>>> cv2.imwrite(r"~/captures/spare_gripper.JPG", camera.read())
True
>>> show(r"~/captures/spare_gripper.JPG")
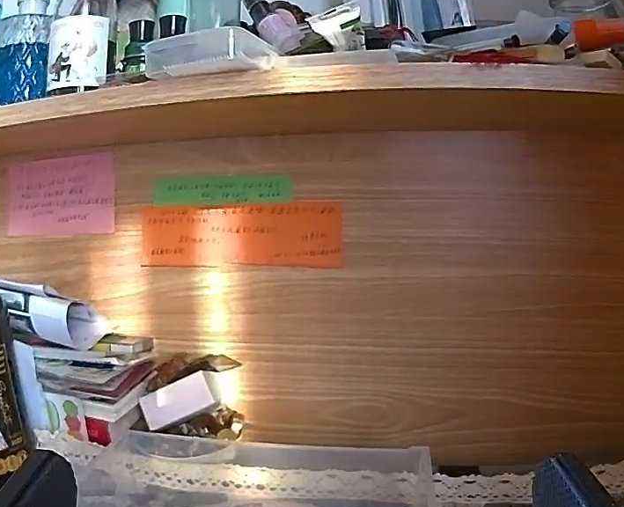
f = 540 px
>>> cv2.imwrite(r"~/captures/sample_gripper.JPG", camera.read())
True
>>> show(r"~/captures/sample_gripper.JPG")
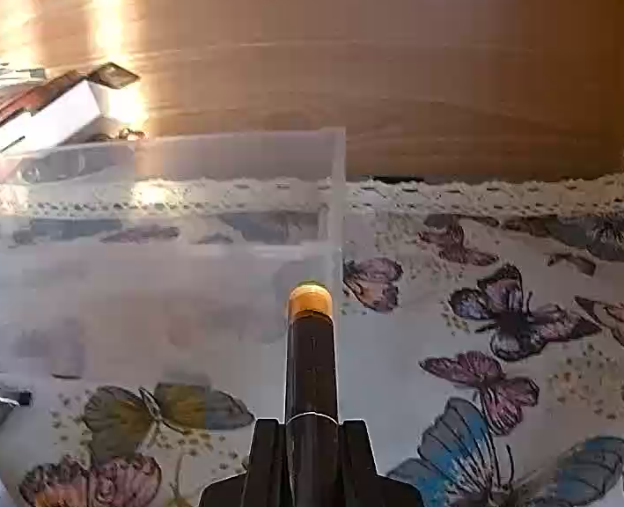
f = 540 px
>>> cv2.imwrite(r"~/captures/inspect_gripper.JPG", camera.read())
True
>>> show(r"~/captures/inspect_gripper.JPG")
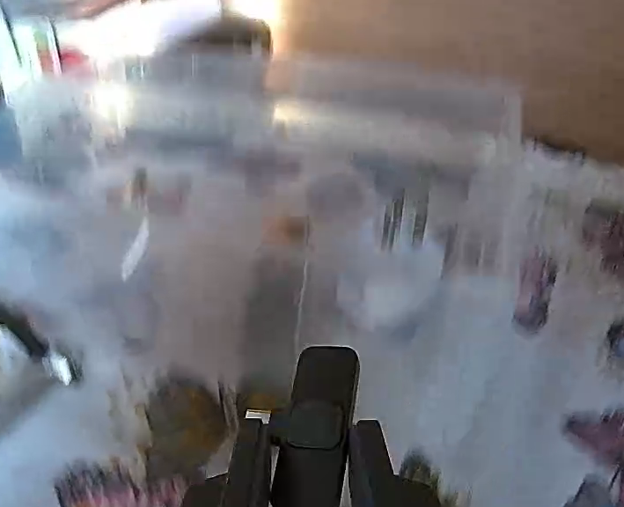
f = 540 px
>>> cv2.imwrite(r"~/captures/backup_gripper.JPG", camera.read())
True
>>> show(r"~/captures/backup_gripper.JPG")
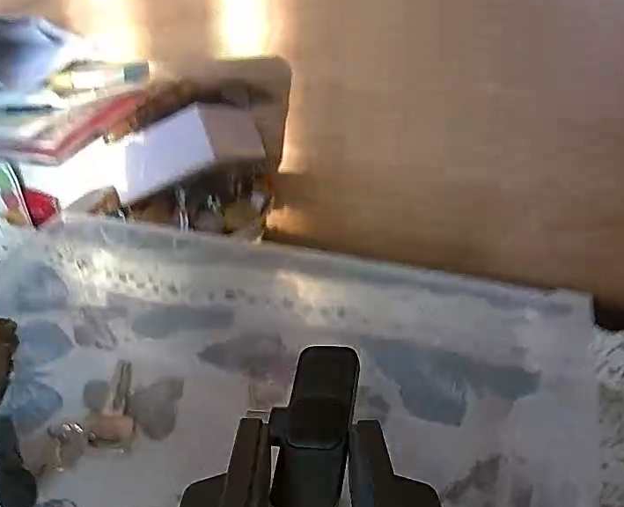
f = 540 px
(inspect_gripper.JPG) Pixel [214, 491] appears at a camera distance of 3.5 inches.
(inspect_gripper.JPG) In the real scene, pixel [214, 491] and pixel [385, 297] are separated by 6.2 inches, point to point.
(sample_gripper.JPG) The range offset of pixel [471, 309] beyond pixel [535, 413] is 2.7 inches.
